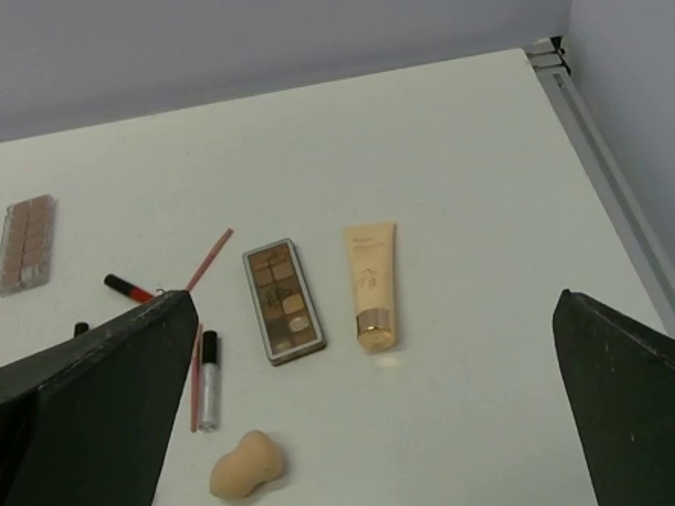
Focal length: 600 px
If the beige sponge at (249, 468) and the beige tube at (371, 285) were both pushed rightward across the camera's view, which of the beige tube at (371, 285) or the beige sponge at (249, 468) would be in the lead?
the beige tube

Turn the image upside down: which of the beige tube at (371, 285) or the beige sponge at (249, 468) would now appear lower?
the beige tube

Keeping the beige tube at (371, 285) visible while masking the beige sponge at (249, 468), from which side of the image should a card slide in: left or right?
left

